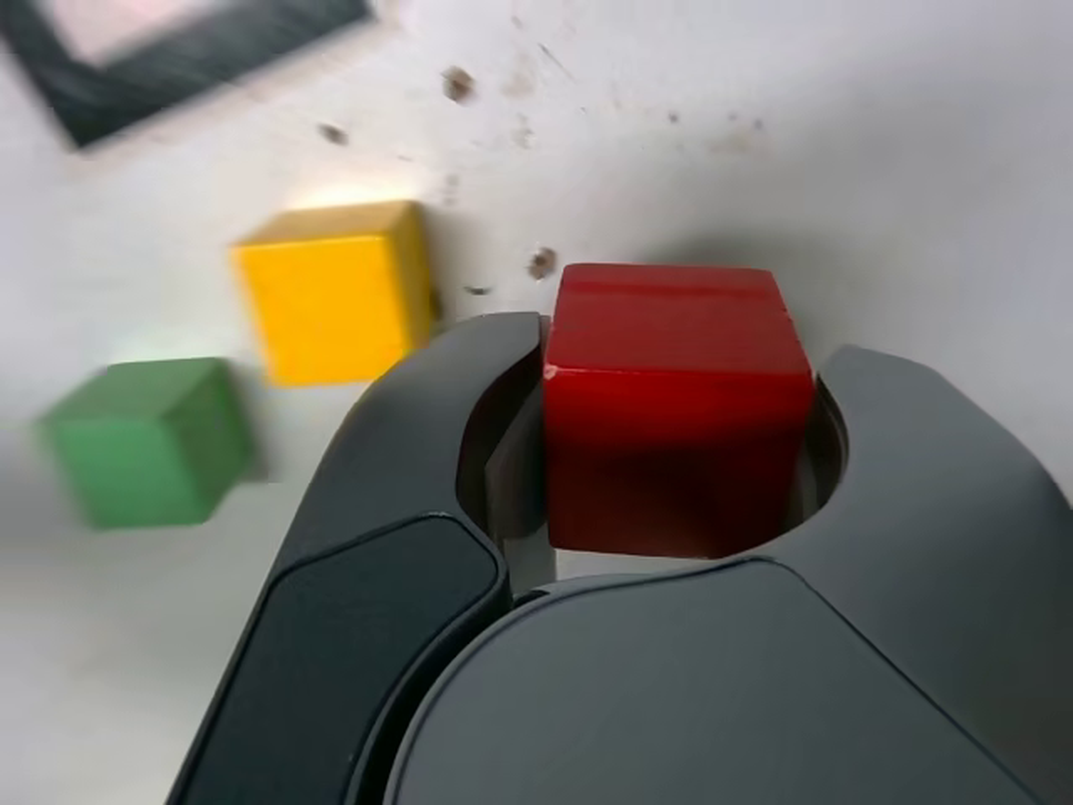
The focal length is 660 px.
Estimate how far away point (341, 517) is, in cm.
7.8
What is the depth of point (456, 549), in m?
0.073
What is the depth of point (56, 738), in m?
0.321
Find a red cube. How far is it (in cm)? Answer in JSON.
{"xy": [674, 408], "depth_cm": 9.6}
